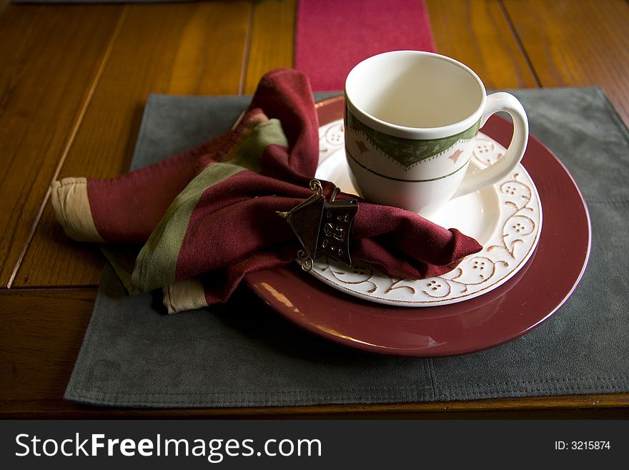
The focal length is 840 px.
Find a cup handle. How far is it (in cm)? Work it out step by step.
Location: (511, 152)
Endpoints: (482, 188), (517, 99)
Size in the image = √((517 - 482)² + (188 - 99)²) = 96 px
True size ≈ 6.7 cm
Depth = focal length · true size / size in the image = 840 · 6.7 / 96 = 58.6 cm
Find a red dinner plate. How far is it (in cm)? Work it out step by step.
Location: (454, 317)
Endpoints: (299, 325), (588, 234)
Size in the image = √((588 - 299)² + (325 - 234)²) = 303 px
True size ≈ 20.5 cm
Depth = focal length · true size / size in the image = 840 · 20.5 / 303 = 56.8 cm
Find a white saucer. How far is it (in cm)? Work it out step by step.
Location: (466, 214)
Endpoints: (314, 263), (541, 227)
Size in the image = √((541 - 314)² + (263 - 227)²) = 230 px
True size ≈ 16.4 cm
Depth = focal length · true size / size in the image = 840 · 16.4 / 230 = 59.9 cm
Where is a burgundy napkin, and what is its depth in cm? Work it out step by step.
Location: (241, 205)
Endpoints: (56, 209), (477, 245)
Size in the image = √((477 - 56)² + (245 - 209)²) = 423 px
True size ≈ 30.3 cm
Depth = focal length · true size / size in the image = 840 · 30.3 / 423 = 60.2 cm
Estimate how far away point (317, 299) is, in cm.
57.0
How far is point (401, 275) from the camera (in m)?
0.573
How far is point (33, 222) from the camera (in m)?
0.681
